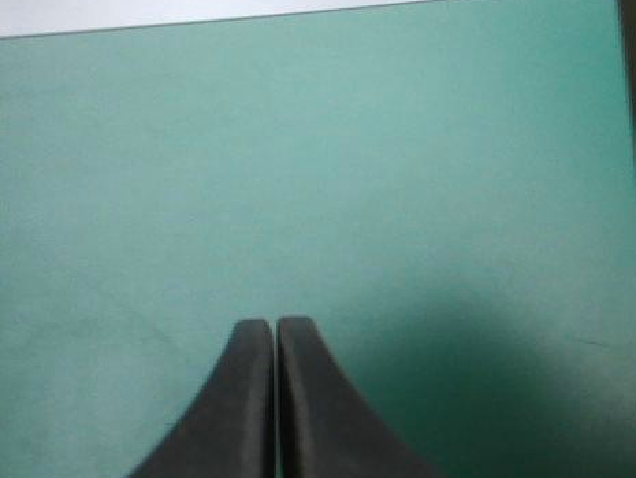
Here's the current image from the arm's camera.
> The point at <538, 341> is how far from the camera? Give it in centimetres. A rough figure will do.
The camera is 51 centimetres from the point at <538, 341>.
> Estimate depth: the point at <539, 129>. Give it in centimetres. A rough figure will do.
Maybe 61 centimetres.
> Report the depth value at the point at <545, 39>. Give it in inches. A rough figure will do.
I'd say 26 inches.
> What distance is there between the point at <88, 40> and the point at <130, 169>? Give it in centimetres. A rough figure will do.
12 centimetres or so.
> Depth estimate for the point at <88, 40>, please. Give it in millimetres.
It's 503 millimetres away.
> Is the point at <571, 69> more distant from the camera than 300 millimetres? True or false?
true
